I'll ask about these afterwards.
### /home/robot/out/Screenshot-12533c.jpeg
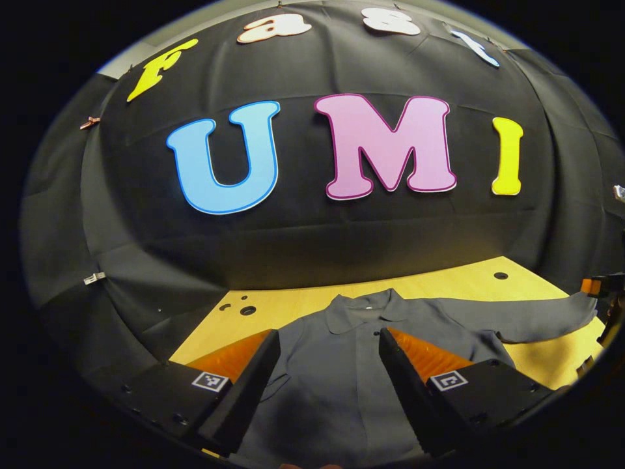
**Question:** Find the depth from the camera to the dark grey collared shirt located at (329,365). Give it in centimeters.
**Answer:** 31.7cm

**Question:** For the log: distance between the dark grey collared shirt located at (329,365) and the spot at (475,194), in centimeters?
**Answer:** 62.6cm

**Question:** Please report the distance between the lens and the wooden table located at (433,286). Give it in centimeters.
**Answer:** 53.0cm

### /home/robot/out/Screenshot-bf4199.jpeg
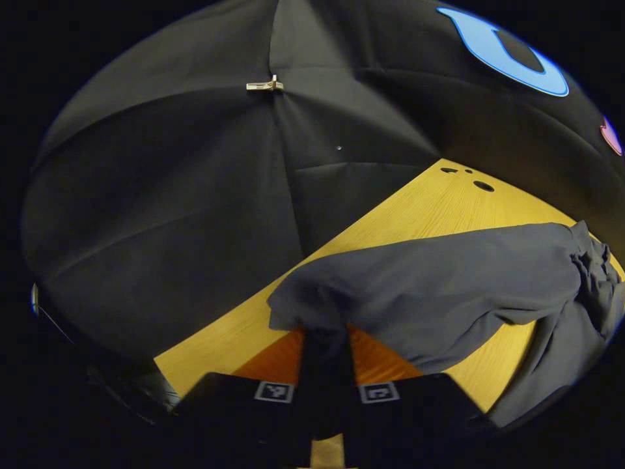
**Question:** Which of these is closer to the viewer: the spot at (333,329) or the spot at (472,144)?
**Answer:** the spot at (333,329)

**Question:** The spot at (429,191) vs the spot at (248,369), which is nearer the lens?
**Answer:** the spot at (248,369)

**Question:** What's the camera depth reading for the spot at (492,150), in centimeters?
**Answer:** 33.5cm

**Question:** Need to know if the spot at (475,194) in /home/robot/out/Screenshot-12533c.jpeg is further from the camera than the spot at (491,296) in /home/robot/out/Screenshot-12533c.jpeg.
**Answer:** yes

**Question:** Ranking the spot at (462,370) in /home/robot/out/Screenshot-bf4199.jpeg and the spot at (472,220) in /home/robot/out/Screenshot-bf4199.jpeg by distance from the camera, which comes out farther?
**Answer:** the spot at (472,220) in /home/robot/out/Screenshot-bf4199.jpeg

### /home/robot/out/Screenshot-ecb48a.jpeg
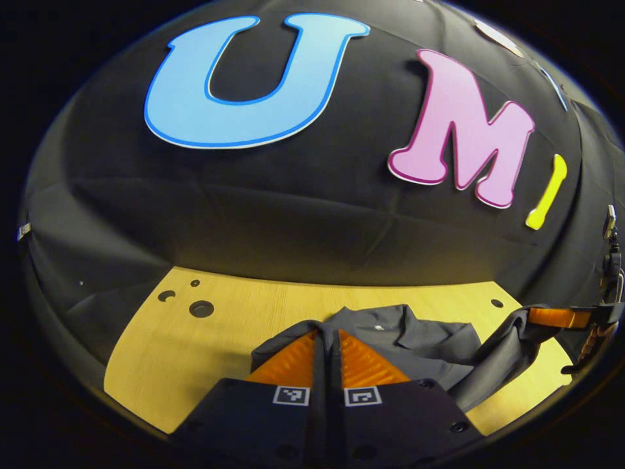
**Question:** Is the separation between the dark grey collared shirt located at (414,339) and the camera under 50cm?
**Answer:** yes

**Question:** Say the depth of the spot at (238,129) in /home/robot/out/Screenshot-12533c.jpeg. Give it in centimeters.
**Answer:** 44.8cm

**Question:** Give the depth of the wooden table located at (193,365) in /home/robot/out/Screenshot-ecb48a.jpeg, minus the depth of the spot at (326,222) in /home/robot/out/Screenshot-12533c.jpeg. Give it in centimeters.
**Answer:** -31.7cm

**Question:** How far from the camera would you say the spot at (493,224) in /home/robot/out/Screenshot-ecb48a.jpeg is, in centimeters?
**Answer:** 36.7cm

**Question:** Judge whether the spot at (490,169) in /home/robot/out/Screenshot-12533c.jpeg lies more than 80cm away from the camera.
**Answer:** no

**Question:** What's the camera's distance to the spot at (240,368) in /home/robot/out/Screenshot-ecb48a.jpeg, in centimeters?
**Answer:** 25.9cm

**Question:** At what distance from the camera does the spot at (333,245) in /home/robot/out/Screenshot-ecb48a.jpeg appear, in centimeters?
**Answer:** 39.2cm

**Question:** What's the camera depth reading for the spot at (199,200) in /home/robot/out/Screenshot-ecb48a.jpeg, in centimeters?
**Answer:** 31.3cm

